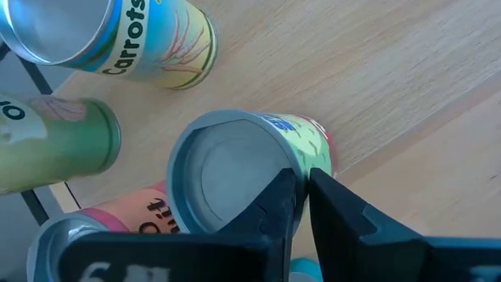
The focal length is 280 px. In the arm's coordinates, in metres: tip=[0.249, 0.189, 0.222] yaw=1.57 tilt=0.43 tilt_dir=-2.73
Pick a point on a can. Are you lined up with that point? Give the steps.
Can: pixel (59, 132)
Where the gripper would land: (311, 163)
Error right in the image ≈ -0.167 m
Error up in the image ≈ 0.022 m
Image right, in the arm's axes = (cos(yaw), sin(yaw)) = (cos(1.57), sin(1.57)) = (0.001, 1.000)
Image up, in the arm's axes = (-sin(yaw), cos(yaw)) = (-1.000, 0.001)
Move = error right * image right + error up * image up = -0.167 * (0.001, 1.000) + 0.022 * (-1.000, 0.001) = (-0.022, -0.167) m
Target = tip + move = (0.249, 0.189) + (-0.022, -0.167) = (0.227, 0.022) m
Distance to move = sqrt((-0.022)^2 + (-0.167)^2) = 0.168 m
Lined up (within 0.02 m)? 0.168 >= 0.02, so no
